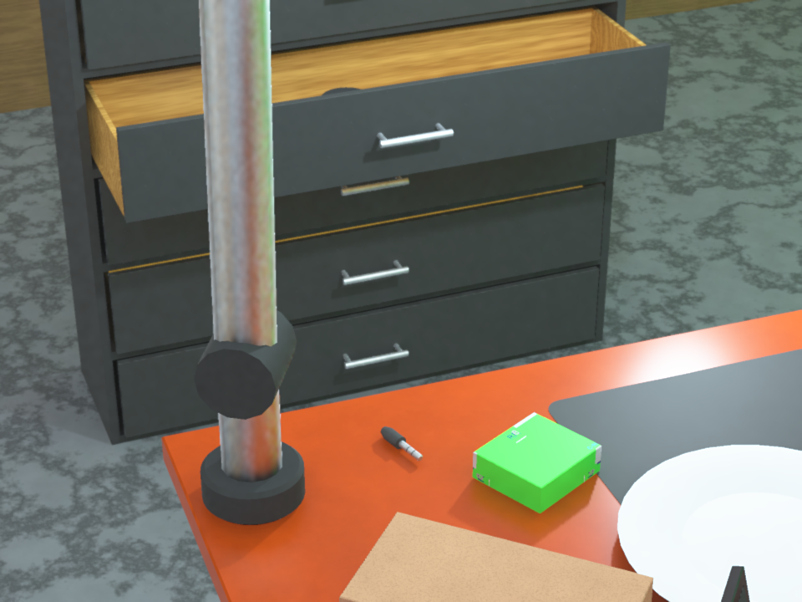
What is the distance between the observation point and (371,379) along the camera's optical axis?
2.963 meters

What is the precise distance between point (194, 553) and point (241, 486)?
1.167m

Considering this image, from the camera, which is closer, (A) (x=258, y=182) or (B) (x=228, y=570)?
(A) (x=258, y=182)

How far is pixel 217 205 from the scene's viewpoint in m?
1.346

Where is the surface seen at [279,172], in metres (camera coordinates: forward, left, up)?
(2.492, 0.177, 0.187)

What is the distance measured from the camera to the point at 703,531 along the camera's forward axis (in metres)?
1.466

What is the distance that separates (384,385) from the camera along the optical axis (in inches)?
117.97

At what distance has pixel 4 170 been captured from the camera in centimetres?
373.3

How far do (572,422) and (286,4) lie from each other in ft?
3.785

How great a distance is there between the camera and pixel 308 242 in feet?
9.129

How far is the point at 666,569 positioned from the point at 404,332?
155.4cm

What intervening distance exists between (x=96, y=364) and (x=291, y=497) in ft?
4.660

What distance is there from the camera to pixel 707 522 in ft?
4.843

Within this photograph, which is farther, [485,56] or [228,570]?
[485,56]

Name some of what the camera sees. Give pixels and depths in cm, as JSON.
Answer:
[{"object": "box", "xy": [536, 462], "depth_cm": 151.0}]

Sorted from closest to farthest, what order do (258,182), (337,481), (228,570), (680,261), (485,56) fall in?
(258,182) → (228,570) → (337,481) → (485,56) → (680,261)

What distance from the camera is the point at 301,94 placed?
2724 millimetres

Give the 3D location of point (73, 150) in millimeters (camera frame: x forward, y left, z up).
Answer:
(2643, 508, 232)
